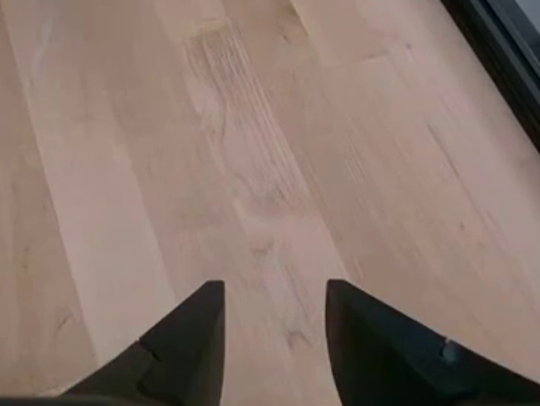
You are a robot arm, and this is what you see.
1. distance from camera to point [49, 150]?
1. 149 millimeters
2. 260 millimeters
2. 260 millimeters
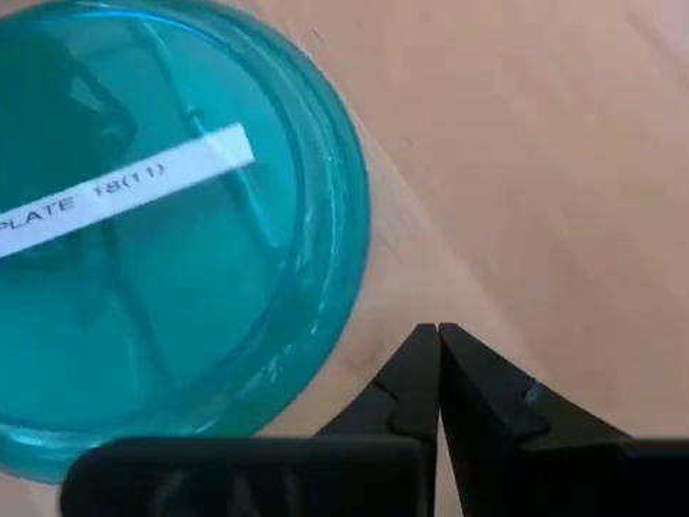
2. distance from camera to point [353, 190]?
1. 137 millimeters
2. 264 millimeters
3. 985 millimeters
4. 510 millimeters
1. 137 millimeters
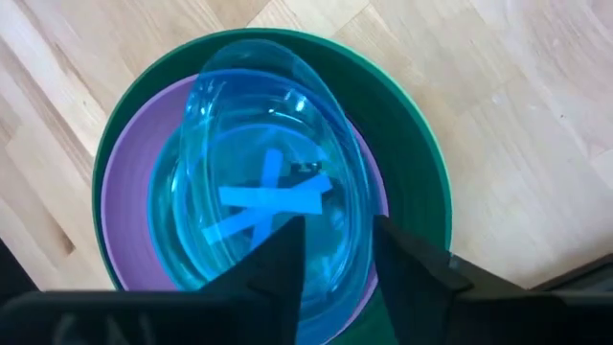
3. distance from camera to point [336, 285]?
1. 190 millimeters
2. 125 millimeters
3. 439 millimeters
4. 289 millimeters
1. 190 millimeters
